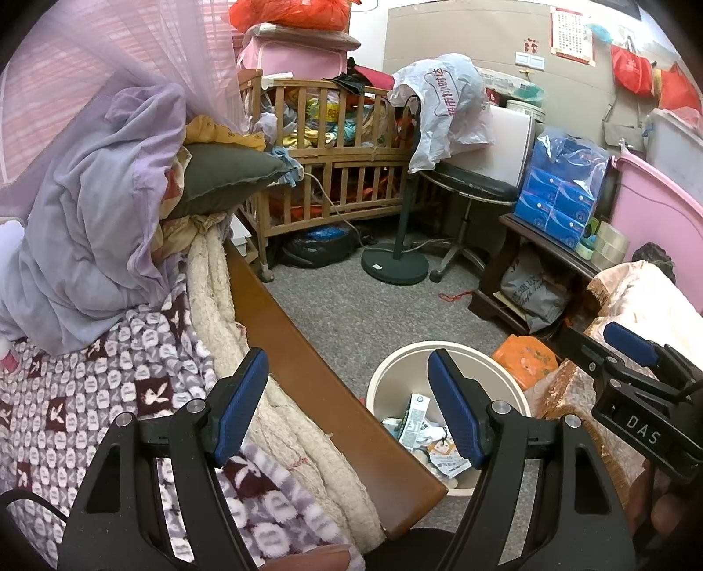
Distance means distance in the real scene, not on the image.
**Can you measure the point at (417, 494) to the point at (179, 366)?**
278 mm

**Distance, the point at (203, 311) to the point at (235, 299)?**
80 mm

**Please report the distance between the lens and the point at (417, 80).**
723 mm

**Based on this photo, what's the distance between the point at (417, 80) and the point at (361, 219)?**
739 mm

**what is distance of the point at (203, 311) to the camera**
286 mm

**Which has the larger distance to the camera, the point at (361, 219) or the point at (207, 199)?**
The point at (361, 219)

